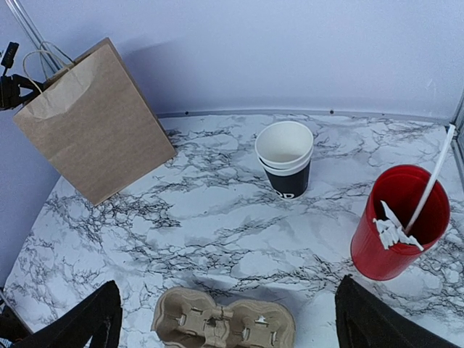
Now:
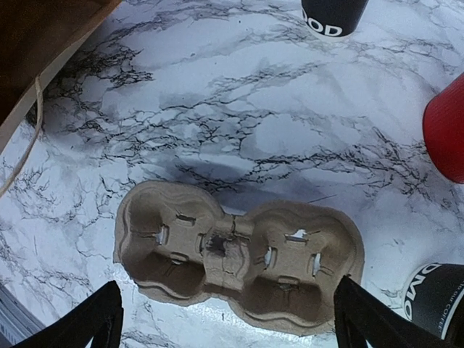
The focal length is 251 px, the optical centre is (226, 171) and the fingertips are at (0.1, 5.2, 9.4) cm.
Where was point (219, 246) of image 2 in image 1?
[213, 322]
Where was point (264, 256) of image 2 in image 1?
[242, 332]
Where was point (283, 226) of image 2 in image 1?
[250, 314]
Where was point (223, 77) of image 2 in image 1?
[223, 228]
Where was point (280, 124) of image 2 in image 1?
[254, 257]
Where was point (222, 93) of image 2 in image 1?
[222, 238]
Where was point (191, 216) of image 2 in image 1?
[200, 309]
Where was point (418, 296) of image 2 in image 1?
out of view
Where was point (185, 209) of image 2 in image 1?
[196, 303]
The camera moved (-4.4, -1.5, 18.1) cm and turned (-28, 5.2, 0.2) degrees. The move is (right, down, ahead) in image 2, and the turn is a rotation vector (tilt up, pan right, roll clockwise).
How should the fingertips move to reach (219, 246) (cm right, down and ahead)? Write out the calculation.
Same point in image 1: (213, 322)
Lens distortion: too large to triangulate
Depth by eye ≈ 19.0 cm
Right of the camera = (x − centre x) × depth / focal length = (219 − 226) × 19.0 / 251 = -0.5 cm
Down from the camera = (y − centre y) × depth / focal length = (246 − 171) × 19.0 / 251 = 5.7 cm
Offset = (right, down, depth) − fingertips = (-0.5, 5.7, 19.0) − (0.1, 5.2, 9.4) = (-0.6, 0.5, 9.6) cm
If I closed now, would that point be between the fingertips? no
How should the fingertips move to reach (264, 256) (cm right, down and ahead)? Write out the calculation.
Same point in image 1: (242, 332)
Lens distortion: too large to triangulate
Depth by eye ≈ 21.6 cm
Right of the camera ≈ 3.5 cm
Down from the camera ≈ 7.6 cm
Offset = (right, down, depth) − fingertips = (3.5, 7.6, 21.6) − (0.1, 5.2, 9.4) = (3.4, 2.4, 12.2) cm
If I closed now, would that point be between the fingertips? no
